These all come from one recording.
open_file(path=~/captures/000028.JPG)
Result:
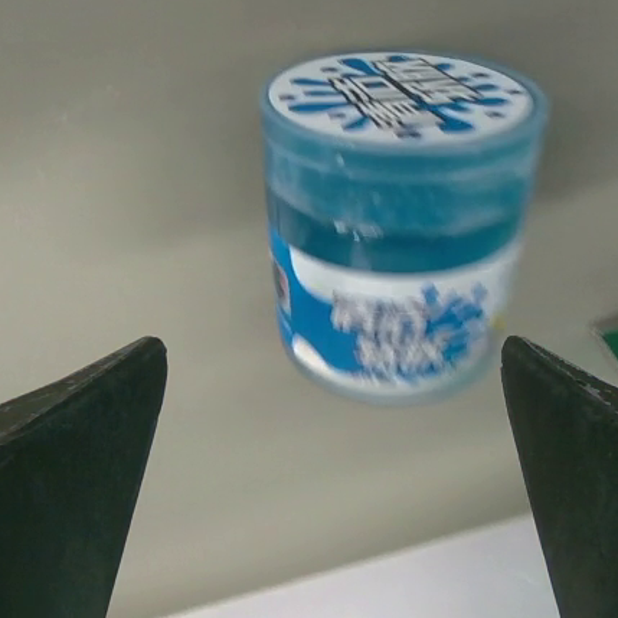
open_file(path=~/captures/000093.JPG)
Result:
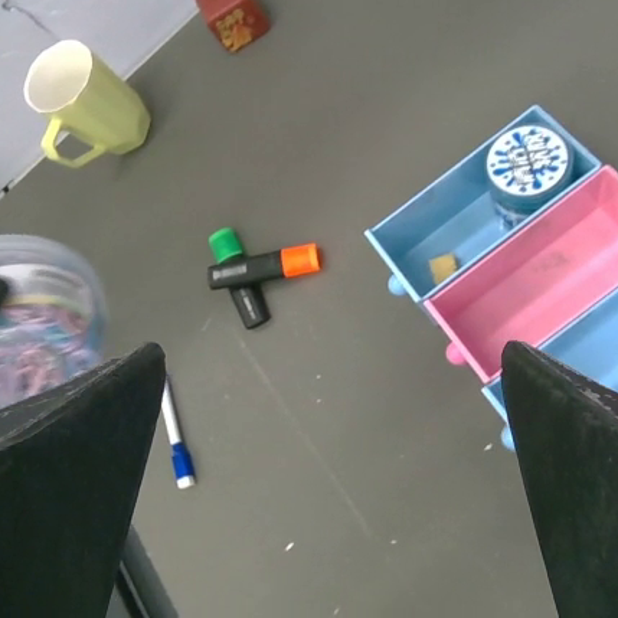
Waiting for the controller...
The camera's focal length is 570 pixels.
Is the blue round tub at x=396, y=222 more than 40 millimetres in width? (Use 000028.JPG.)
Yes.
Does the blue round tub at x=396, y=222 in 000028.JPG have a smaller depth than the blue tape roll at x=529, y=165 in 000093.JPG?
Yes.
